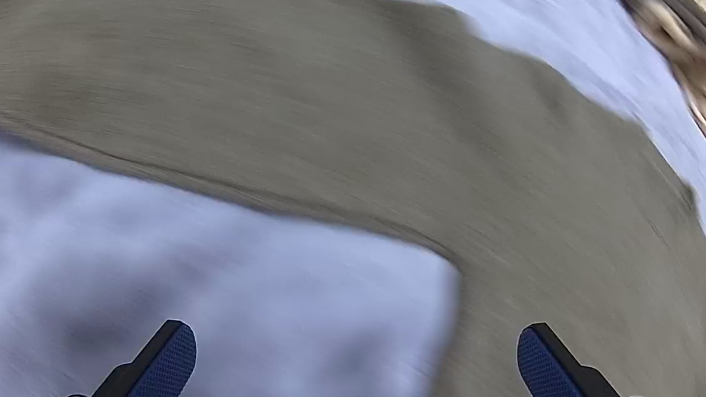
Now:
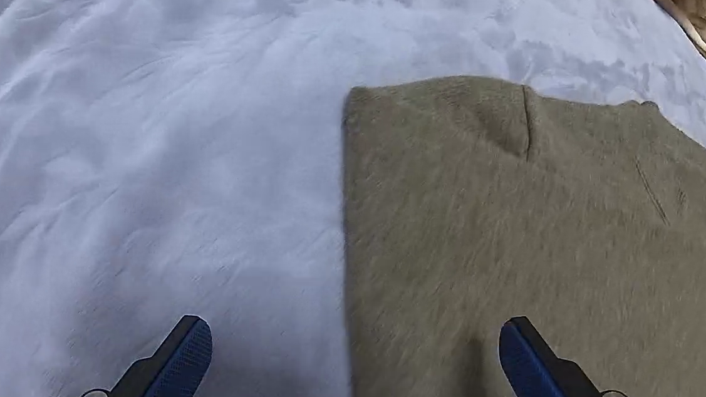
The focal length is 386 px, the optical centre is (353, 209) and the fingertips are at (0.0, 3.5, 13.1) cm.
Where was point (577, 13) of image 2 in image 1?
[612, 56]
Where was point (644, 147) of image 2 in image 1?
[627, 143]
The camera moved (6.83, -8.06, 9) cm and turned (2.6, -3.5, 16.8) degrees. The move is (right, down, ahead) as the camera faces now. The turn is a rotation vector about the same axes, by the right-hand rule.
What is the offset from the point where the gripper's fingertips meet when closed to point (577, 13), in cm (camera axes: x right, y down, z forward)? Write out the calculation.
Same point in image 1: (612, 56)
Lens distortion: too large to triangulate
Depth ≈ 22.1 cm
Right of the camera ≈ 16.4 cm
Down from the camera ≈ -14.4 cm
From the fingertips = (right, down, depth) − fingertips = (16.4, -14.4, 22.1) − (0.0, 3.5, 13.1) = (16.4, -17.9, 9.0) cm
Would the fingertips close on that exact spot? no
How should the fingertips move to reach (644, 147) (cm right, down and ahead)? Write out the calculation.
Same point in image 1: (627, 143)
Lens distortion: too large to triangulate
Depth ≈ 18.3 cm
Right of the camera ≈ 17.6 cm
Down from the camera ≈ -3.8 cm
From the fingertips = (right, down, depth) − fingertips = (17.6, -3.8, 18.3) − (0.0, 3.5, 13.1) = (17.6, -7.3, 5.2) cm
Would the fingertips close on that exact spot? no
